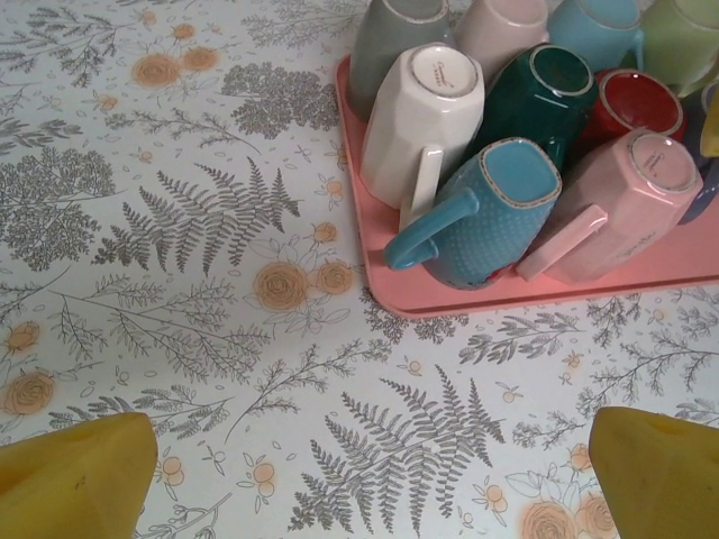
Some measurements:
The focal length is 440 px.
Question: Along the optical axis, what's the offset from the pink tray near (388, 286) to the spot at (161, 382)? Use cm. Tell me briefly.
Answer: Roughly -4.7 centimetres.

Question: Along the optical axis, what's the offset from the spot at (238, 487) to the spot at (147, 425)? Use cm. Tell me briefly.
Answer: Roughly -18.4 centimetres.

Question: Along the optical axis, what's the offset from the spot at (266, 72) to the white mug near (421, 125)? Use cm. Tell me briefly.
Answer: Roughly -12.4 centimetres.

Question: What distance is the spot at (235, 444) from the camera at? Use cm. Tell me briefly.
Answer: Roughly 28.5 centimetres.

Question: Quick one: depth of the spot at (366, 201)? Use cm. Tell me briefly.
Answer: Close to 36.8 centimetres.

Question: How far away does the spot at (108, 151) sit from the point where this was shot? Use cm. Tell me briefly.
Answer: Close to 35.5 centimetres.

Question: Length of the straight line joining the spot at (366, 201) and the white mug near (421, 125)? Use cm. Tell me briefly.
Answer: Estimated: 9.7 centimetres.

